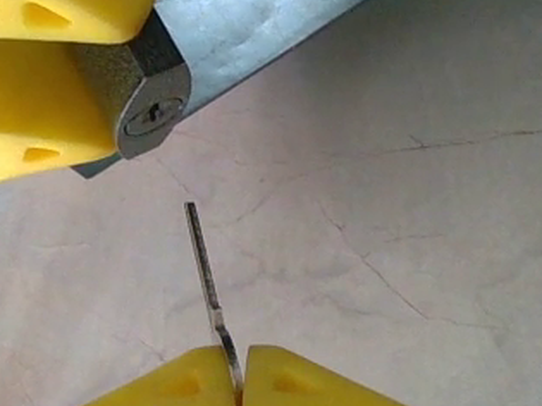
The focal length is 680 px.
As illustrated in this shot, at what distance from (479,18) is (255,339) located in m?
0.133

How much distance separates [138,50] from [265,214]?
165mm

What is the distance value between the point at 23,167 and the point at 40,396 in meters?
0.288

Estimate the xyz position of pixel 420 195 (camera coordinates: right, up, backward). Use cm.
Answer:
(4.5, 0.3, -20.7)

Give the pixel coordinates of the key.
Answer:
(209, 279)

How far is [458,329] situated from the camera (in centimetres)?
18.7

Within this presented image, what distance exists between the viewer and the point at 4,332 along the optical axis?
0.437 m

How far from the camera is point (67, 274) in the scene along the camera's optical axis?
384 mm

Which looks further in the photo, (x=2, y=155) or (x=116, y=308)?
(x=116, y=308)

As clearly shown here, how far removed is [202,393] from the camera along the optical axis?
8.0cm

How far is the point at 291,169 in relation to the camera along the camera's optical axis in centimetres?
25.5

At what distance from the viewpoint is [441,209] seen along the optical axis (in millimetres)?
199

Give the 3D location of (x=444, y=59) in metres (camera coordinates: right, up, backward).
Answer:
(0.054, 0.045, -0.210)

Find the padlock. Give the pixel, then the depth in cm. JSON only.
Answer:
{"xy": [136, 97], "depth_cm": 10.3}

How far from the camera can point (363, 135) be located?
23.0 centimetres

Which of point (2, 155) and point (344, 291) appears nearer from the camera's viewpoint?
point (2, 155)

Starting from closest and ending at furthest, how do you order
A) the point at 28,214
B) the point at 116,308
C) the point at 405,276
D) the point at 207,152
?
the point at 405,276, the point at 207,152, the point at 116,308, the point at 28,214

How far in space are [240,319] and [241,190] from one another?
5.2 cm

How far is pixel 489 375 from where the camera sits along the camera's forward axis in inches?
7.01
